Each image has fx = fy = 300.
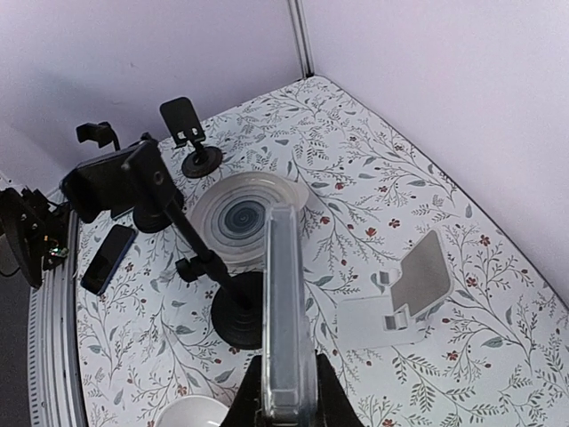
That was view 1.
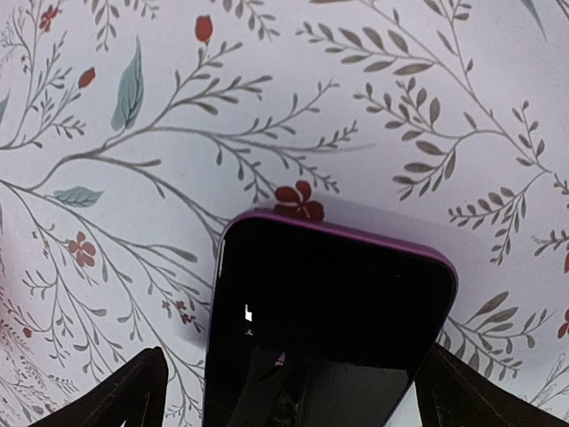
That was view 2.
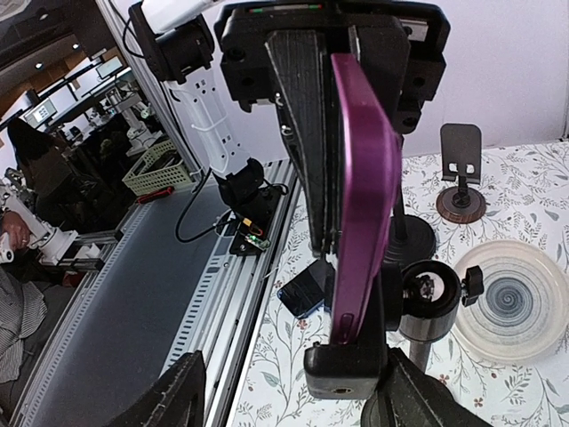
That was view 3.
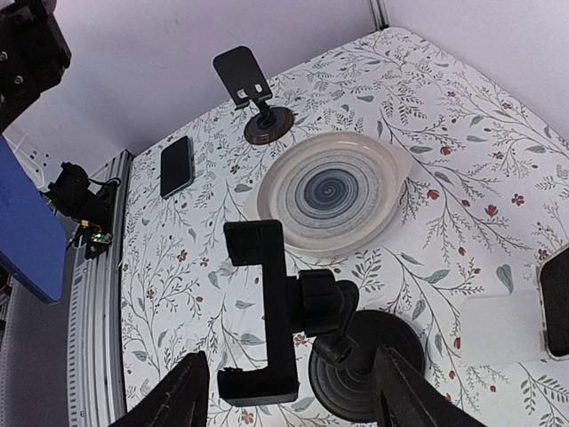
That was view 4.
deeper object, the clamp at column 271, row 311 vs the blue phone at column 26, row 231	the blue phone
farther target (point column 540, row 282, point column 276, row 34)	point column 276, row 34
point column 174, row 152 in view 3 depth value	1021mm
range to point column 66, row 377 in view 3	472mm
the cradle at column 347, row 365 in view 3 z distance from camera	78mm
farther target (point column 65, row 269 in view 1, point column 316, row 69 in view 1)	point column 316, row 69 in view 1
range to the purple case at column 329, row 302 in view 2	84mm
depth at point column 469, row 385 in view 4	210mm
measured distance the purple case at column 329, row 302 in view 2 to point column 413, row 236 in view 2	32mm
